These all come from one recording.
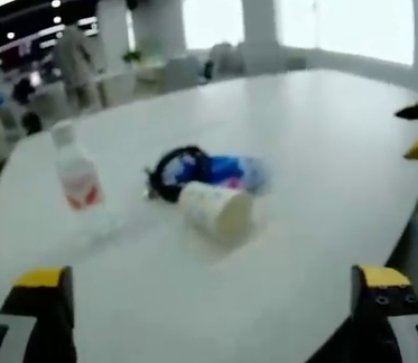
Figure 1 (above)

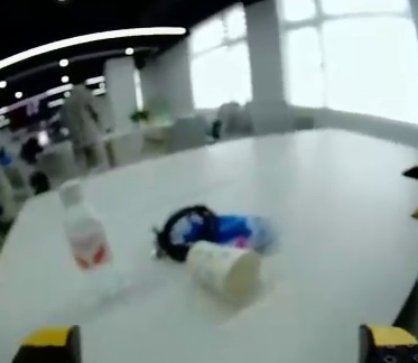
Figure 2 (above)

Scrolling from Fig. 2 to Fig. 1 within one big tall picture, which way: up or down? Down.
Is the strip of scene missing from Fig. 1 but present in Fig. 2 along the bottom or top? Top.
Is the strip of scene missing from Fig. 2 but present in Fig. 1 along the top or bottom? Bottom.
